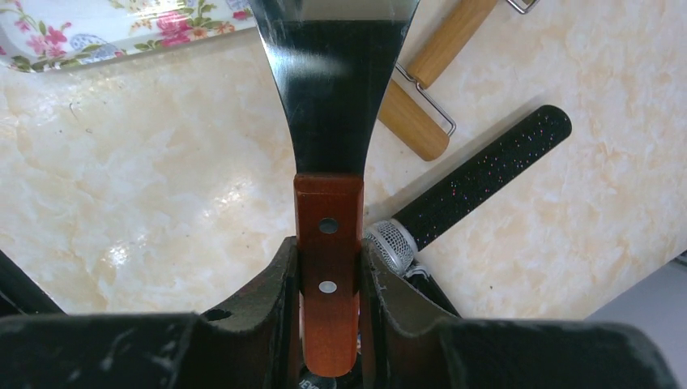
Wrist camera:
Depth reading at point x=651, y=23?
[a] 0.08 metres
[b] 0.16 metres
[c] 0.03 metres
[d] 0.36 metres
d
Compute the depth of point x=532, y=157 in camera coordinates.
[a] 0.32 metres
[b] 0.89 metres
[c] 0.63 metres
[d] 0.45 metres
a
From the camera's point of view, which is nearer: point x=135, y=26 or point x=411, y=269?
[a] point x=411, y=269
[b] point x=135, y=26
b
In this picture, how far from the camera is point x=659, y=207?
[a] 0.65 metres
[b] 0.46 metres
b
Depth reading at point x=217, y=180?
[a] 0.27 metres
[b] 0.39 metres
a
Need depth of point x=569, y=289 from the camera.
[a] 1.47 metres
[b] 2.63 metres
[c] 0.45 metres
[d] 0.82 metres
c
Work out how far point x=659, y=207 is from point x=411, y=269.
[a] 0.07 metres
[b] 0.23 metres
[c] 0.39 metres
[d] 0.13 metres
c
